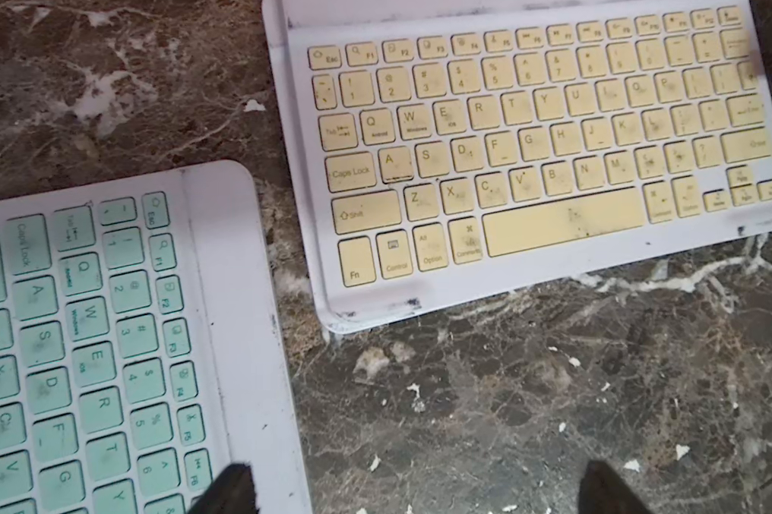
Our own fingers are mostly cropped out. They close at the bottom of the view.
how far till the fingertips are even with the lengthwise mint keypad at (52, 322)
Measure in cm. 9.8
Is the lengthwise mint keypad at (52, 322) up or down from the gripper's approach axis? down
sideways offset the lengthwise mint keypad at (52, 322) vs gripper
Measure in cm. left: 14.2
